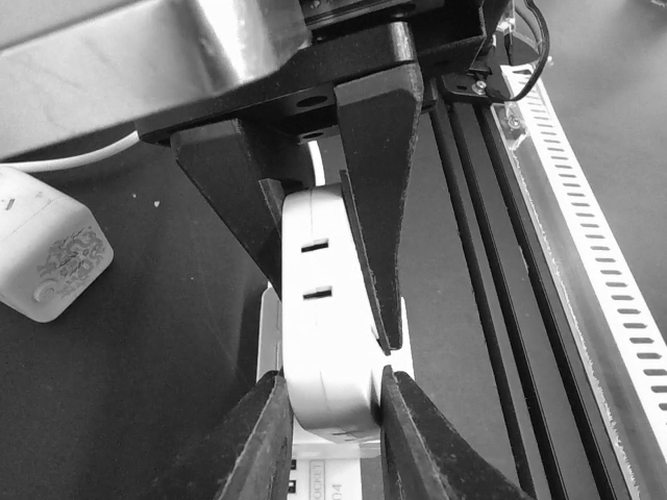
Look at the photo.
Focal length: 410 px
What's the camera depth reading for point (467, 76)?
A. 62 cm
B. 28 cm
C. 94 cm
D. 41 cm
D. 41 cm

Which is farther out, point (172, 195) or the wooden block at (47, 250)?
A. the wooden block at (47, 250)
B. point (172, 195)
B. point (172, 195)

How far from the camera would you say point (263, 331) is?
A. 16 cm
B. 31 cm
A. 16 cm

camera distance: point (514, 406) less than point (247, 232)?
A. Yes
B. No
B. No

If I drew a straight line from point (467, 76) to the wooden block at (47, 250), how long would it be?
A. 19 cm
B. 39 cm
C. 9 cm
B. 39 cm

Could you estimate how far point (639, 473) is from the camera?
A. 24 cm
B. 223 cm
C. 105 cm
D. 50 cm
A. 24 cm

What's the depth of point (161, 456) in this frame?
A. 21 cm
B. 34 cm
A. 21 cm

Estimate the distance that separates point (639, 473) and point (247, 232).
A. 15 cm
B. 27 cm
B. 27 cm

